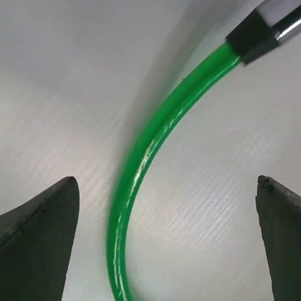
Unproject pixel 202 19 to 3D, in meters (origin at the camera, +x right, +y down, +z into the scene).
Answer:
(0.026, -0.066, 0.176)

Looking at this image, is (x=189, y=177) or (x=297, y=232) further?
(x=189, y=177)

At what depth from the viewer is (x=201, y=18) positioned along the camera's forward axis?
176 mm

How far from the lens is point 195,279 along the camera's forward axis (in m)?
0.261

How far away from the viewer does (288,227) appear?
0.107 meters

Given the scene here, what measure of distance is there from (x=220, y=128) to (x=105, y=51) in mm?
80

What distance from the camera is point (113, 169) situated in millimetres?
205

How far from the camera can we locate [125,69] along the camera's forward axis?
0.180 metres

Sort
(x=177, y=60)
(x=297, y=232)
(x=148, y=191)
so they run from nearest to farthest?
(x=297, y=232), (x=177, y=60), (x=148, y=191)

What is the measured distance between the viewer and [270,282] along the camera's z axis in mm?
281

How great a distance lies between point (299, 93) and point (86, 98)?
0.410 feet

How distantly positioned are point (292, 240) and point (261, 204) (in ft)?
0.121

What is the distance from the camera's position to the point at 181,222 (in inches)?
9.18

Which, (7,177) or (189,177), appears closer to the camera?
(7,177)

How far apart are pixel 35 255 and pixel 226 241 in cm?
17.4

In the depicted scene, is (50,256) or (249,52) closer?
(50,256)

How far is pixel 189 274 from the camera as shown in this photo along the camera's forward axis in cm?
25.7

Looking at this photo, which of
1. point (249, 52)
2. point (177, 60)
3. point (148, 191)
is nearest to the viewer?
point (249, 52)

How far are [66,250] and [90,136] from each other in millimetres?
75

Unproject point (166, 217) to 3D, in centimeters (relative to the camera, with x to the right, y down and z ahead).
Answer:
(1.0, 4.3, 22.9)

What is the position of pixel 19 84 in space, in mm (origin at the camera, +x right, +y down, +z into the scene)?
(-62, -32, 173)

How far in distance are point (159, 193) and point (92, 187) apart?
41mm

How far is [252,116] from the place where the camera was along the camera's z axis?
0.208 m
